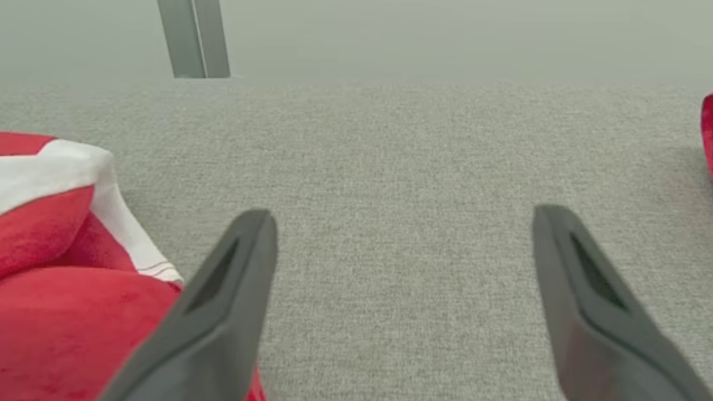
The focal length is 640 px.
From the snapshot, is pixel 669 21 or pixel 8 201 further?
pixel 669 21

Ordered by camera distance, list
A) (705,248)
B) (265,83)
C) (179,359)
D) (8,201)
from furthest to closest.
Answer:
(265,83) > (705,248) > (8,201) > (179,359)

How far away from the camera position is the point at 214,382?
0.083 metres

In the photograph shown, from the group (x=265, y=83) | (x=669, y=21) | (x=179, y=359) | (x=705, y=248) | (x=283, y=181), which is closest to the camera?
(x=179, y=359)

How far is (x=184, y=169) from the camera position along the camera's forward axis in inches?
13.97

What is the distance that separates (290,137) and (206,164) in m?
0.054

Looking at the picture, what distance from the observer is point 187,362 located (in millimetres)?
79

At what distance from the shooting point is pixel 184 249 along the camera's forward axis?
297 millimetres

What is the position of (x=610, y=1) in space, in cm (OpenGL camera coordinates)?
(29.3, 22.8, -72.0)

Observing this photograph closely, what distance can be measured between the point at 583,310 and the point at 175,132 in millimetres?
348

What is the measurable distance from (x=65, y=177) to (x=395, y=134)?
0.194m

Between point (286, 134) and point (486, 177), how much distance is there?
125 mm

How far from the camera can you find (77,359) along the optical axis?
20.8cm

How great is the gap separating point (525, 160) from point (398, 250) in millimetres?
107

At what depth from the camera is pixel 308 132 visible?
39.2 centimetres

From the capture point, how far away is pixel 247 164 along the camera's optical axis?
35.8cm

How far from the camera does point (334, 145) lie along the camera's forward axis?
374mm

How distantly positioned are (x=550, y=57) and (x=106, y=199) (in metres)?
0.623

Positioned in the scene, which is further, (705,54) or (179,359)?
(705,54)

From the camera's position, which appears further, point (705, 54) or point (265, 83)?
point (705, 54)

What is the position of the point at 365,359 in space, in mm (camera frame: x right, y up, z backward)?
(4, -59, -242)

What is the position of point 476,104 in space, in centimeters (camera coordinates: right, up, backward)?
(8.0, 6.3, -42.0)

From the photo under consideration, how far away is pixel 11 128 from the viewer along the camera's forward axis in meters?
0.408
